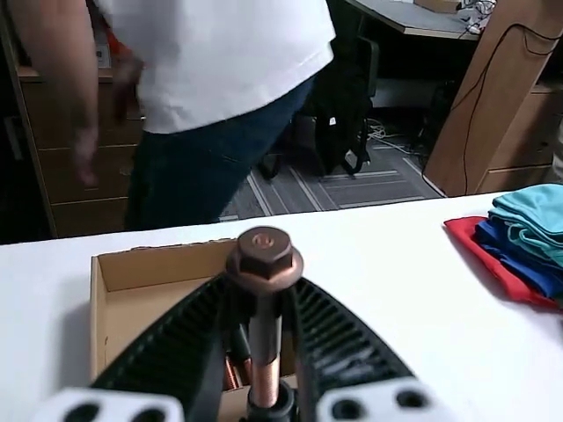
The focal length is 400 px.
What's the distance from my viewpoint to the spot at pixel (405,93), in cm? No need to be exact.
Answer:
Somewhere near 254 centimeters.
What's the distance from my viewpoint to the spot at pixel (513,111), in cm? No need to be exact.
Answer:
Somewhere near 162 centimeters.
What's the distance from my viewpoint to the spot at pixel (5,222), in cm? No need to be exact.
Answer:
Somewhere near 150 centimeters.
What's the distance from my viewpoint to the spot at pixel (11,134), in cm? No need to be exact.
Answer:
Somewhere near 176 centimeters.
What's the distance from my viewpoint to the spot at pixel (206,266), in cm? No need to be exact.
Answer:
Somewhere near 42 centimeters.
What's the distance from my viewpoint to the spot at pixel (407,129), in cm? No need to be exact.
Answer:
Somewhere near 261 centimeters.
